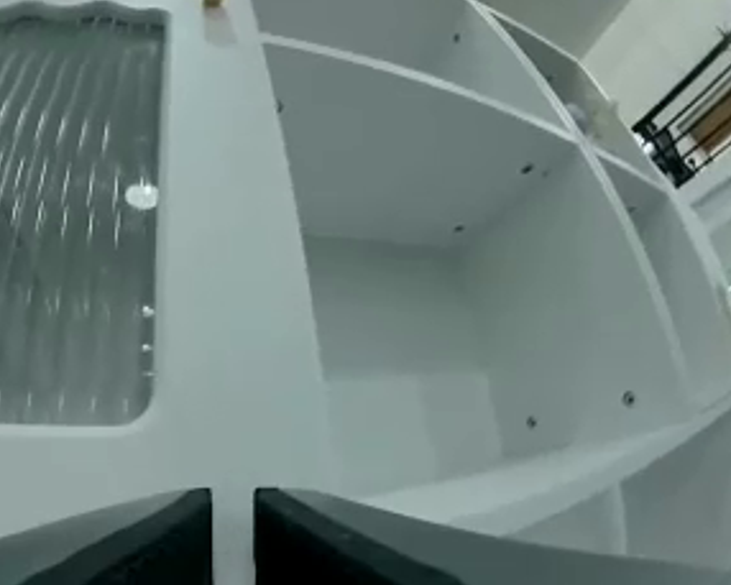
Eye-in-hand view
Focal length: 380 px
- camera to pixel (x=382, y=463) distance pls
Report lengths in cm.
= 42.1
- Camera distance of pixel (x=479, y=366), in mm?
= 556
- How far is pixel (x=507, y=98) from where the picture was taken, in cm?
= 53.9
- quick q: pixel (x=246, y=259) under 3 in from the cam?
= no
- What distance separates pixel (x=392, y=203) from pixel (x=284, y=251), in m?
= 0.345
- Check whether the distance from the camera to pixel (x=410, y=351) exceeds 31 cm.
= yes
